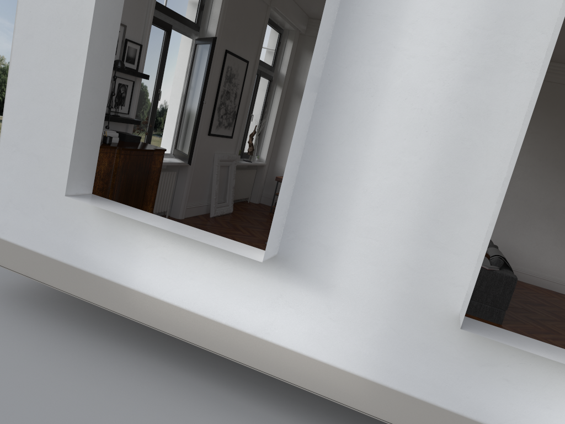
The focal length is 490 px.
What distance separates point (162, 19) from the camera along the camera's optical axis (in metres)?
6.23

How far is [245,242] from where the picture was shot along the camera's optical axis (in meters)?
7.20

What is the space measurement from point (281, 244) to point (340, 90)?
1.13 metres

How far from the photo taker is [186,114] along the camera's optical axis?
7094 millimetres

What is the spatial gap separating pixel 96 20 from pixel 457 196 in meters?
2.76

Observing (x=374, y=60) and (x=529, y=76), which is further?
(x=374, y=60)

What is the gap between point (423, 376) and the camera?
3.27 meters

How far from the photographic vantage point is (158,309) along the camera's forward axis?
3873 mm

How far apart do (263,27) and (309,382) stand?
21.9 ft

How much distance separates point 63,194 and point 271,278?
1909 millimetres

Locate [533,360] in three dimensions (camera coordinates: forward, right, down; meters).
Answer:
(3.04, 1.56, 0.85)

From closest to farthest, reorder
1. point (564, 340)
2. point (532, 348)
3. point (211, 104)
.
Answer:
point (532, 348) < point (564, 340) < point (211, 104)

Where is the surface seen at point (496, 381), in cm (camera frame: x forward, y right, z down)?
(312, 137, 101)

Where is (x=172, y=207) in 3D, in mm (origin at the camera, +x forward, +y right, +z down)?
(7573, -1704, -229)

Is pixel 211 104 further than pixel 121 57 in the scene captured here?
Yes

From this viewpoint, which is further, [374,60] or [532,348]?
[374,60]

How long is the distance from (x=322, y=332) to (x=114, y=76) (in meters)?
3.46

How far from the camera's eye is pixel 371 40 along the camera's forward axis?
313cm

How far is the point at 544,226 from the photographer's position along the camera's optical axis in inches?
359

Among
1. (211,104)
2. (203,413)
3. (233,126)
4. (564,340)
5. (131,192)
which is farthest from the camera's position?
(233,126)

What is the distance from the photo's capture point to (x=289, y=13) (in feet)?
29.4

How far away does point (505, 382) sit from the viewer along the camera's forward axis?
3105 mm

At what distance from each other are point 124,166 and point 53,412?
237 cm
